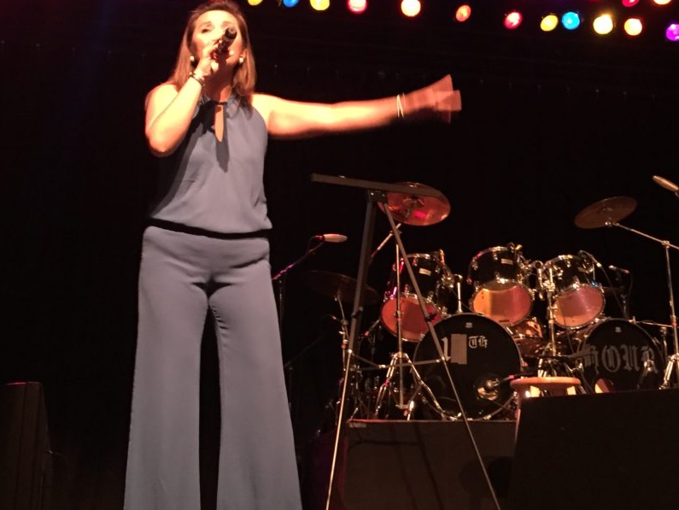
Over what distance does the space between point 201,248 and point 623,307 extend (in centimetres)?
420

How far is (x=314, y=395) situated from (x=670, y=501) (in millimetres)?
4403

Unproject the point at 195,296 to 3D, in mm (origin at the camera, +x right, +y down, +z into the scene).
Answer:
(-444, 129, 2819)

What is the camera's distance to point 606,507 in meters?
1.94

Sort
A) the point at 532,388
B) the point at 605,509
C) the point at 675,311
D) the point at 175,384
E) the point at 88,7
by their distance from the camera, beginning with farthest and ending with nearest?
the point at 675,311
the point at 88,7
the point at 532,388
the point at 175,384
the point at 605,509

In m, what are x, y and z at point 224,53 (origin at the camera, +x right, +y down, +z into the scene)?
(-0.37, -0.65, 2.96)

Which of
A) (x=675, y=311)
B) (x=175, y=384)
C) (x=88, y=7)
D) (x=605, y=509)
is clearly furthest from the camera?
(x=675, y=311)

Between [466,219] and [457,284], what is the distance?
28.0 inches

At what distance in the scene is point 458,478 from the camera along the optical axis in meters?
4.25

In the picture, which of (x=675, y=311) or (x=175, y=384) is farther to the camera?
(x=675, y=311)

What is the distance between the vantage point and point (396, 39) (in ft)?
19.9

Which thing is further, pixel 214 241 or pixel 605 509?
pixel 214 241

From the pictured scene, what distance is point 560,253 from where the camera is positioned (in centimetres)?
667

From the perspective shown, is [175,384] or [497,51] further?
[497,51]

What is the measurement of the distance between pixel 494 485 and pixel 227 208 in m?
2.20

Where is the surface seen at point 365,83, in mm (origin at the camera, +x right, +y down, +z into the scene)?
(180, -1204, 6370)

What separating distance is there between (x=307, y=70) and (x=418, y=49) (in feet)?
2.56

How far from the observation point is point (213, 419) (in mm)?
5920

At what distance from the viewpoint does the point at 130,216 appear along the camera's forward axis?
19.6 ft

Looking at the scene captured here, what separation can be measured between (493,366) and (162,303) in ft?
10.1

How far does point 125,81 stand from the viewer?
6009 millimetres

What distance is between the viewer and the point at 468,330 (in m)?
5.47

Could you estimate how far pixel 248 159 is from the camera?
9.81ft
